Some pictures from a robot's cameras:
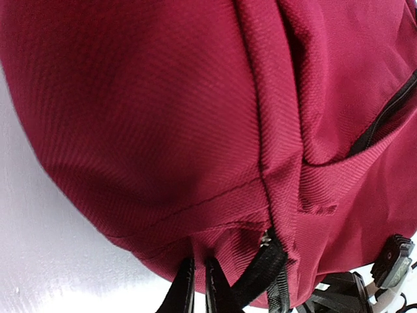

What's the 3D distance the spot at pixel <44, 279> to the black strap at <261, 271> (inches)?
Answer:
3.5 inches
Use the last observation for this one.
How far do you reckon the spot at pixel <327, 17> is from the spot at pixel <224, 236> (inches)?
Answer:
4.6 inches
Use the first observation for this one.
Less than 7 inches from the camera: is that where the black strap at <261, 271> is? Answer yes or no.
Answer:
yes
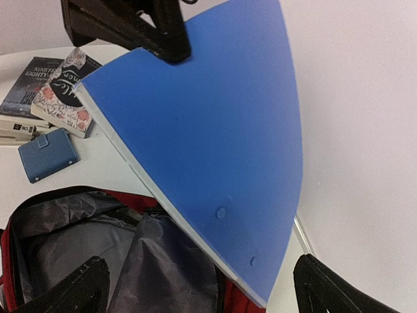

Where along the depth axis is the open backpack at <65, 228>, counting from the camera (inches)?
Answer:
11.9 inches
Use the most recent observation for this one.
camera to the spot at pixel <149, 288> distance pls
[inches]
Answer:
10.7 inches
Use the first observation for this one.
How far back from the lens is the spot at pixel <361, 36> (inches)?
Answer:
4.1 inches
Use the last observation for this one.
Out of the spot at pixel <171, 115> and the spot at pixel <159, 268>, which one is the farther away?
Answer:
the spot at pixel <159, 268>
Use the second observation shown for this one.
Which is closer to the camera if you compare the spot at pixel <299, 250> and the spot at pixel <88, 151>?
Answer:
the spot at pixel <88, 151>
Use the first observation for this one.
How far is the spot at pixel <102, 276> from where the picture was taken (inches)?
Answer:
2.9 inches
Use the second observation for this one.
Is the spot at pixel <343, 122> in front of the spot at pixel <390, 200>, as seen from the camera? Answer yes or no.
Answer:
no
